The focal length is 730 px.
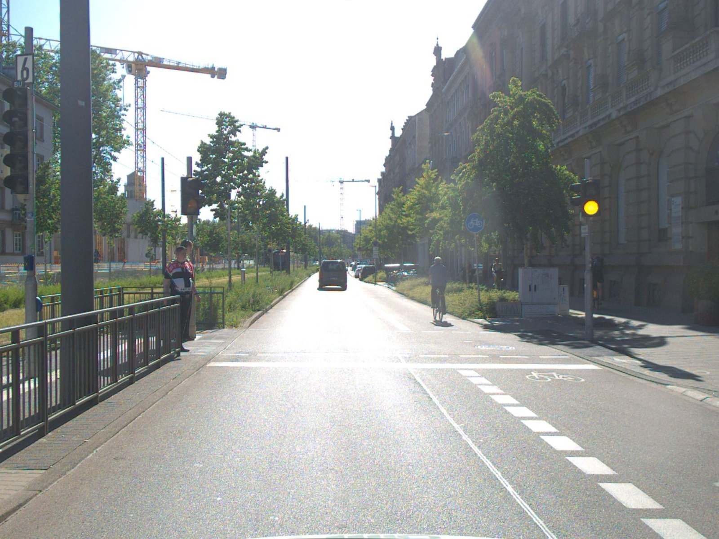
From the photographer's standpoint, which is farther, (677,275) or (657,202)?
(657,202)

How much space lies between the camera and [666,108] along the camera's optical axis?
72.7 feet

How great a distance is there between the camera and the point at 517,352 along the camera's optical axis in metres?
13.1

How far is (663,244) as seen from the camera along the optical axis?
2384 cm

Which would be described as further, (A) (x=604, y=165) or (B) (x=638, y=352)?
(A) (x=604, y=165)

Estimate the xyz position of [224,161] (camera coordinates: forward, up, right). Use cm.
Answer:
(2363, 338, -443)

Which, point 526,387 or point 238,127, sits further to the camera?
point 238,127

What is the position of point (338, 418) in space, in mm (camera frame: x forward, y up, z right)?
(7200, -1413, -213)

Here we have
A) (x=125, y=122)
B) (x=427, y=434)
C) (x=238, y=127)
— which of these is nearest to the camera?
(x=427, y=434)

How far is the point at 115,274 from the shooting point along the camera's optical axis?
46.8m

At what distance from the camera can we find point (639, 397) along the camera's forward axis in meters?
8.64

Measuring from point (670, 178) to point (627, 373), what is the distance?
13873mm

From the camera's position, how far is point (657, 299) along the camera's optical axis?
2403 cm

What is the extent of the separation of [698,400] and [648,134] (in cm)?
1674

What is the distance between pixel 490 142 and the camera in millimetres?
23403

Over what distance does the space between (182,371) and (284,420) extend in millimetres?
3602

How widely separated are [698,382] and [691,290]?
361 inches

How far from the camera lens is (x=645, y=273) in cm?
2454

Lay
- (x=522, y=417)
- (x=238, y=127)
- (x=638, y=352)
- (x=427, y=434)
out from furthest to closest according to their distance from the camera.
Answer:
(x=238, y=127), (x=638, y=352), (x=522, y=417), (x=427, y=434)

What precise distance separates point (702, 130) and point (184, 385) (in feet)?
57.2

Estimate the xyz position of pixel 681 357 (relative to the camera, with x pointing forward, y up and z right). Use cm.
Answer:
(1199, -137, 526)

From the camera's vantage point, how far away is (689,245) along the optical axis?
21455 mm

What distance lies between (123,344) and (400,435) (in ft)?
12.6
